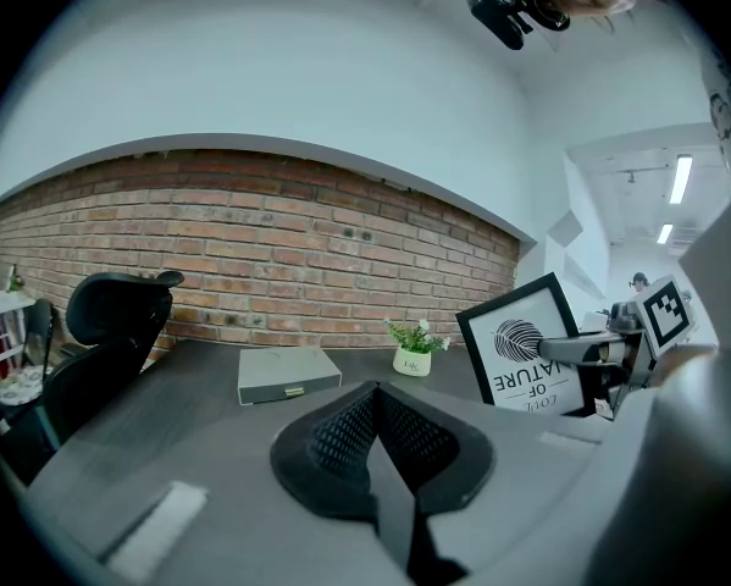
Give a pixel on the brick wall, and its distance along the optical axis in centimeters. x=287, y=250, 59 cm
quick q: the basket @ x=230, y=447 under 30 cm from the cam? not in frame
Depth estimate for point x=350, y=233, please. [centimeters] No need to be exact. Leave out the unit. 65
I want to know how far point x=366, y=213 is from point x=319, y=220. [centimeters] No need to be exact. Leave out the unit. 18
